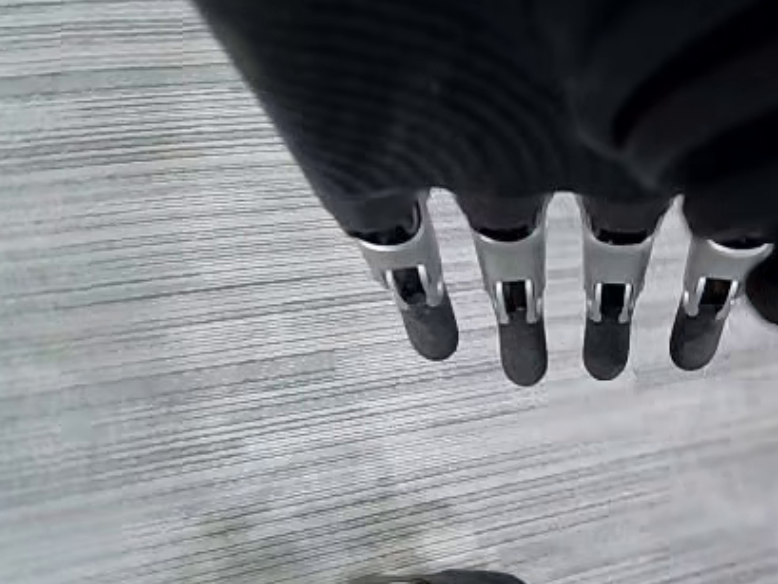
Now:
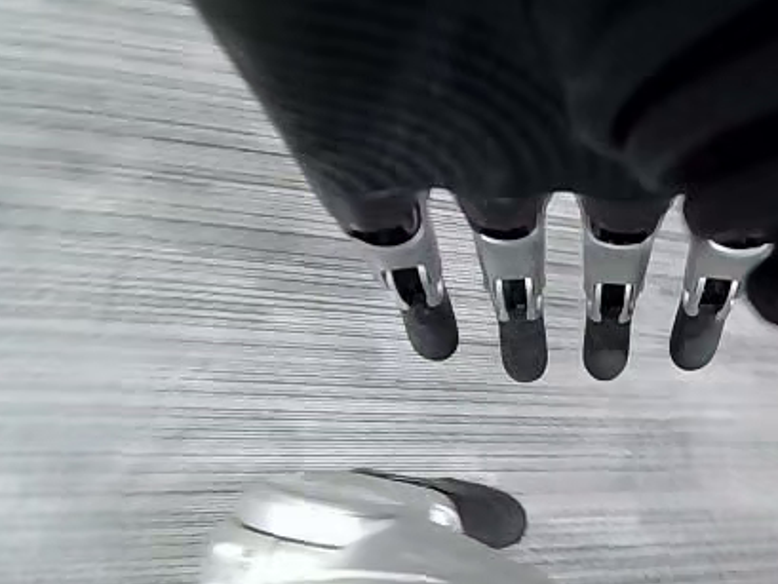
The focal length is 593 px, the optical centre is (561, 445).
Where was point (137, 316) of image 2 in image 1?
[121, 474]
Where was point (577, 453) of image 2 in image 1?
[576, 505]
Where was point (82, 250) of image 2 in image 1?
[57, 423]
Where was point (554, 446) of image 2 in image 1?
[551, 503]
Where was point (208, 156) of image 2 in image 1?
[155, 304]
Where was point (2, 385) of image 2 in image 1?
[11, 569]
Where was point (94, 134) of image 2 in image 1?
[45, 310]
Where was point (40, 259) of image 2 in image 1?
[21, 442]
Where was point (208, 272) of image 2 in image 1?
[178, 416]
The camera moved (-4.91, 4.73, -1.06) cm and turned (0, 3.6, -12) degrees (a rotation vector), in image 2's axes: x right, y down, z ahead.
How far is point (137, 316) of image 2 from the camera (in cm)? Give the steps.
In image 1: (121, 474)
Lens distortion: small
With the camera's turn undone = (121, 474) rotated by (0, -3.6, 12) degrees = (64, 375)
Parallax in x = 64 - 137 = -73 px
Pixels from centre = 64 - 561 = -497 px
Depth = (focal length * move right - pixels from centre * move ahead) / parallax = (593 * (-4.91) - (-497) * (-1.06)) / (-73) = (-2911.63 - 526.82) / (-73) = -3438.45 / (-73) = 47.1 cm
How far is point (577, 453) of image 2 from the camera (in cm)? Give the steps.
In image 1: (576, 505)
Lens distortion: small
With the camera's turn undone = (576, 505) rotated by (0, -3.6, 12) degrees = (526, 503)
Parallax in x = 526 - 577 = -51 px
Pixels from centre = 526 - 561 = -35 px
Depth = (focal length * move right - pixels from centre * move ahead) / parallax = (593 * (-4.91) - (-35) * (-1.06)) / (-51) = (-2911.63 - 37.1) / (-51) = -2948.73 / (-51) = 57.8 cm
